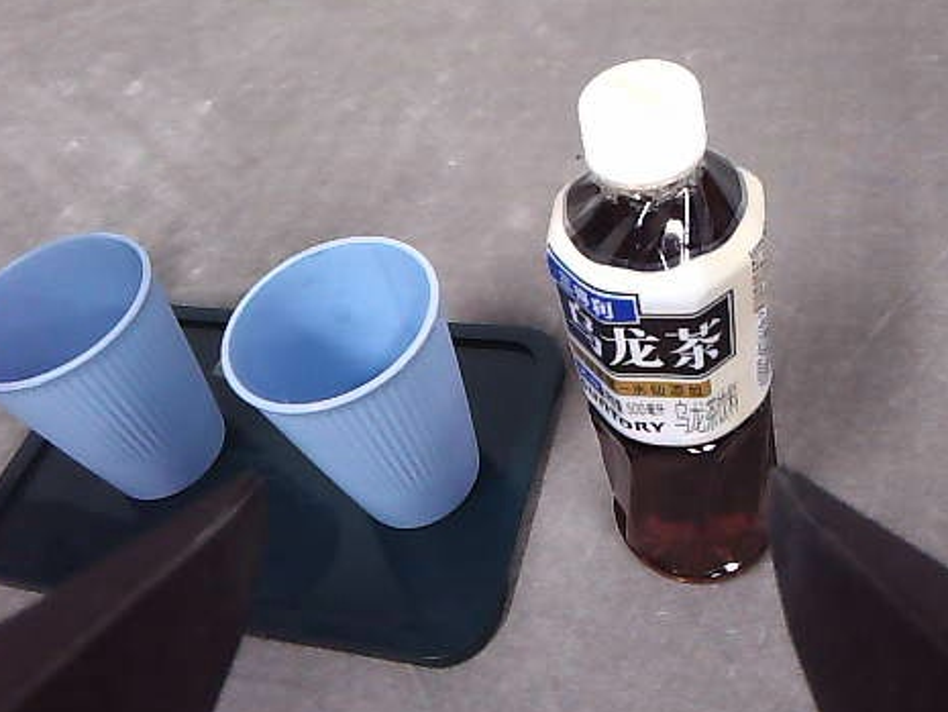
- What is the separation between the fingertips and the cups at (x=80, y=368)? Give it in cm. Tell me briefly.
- About 27.7 cm.
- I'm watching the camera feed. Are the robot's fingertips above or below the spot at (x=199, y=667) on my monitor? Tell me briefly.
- The robot's fingertips appear above the spot at (x=199, y=667) in the picture.
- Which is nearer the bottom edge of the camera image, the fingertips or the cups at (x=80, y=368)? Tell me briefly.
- The fingertips are closer to the bottom edge than the cups at (x=80, y=368).
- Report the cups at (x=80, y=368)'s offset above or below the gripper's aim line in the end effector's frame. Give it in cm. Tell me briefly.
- The gripper should go 8.4 cm down.
